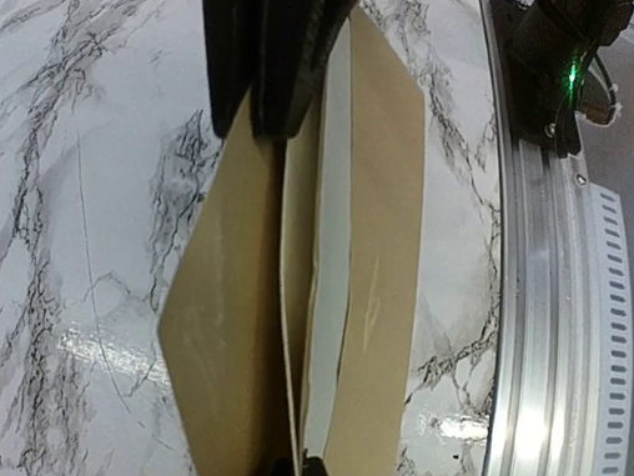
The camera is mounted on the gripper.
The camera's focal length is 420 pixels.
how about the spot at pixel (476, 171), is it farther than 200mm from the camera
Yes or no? Yes.
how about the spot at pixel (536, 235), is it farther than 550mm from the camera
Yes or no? No.
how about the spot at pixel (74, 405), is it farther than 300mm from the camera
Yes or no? No.
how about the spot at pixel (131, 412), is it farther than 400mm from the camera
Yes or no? No.
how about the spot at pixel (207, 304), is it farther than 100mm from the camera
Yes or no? No.
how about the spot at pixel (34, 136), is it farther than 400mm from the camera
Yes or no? No.
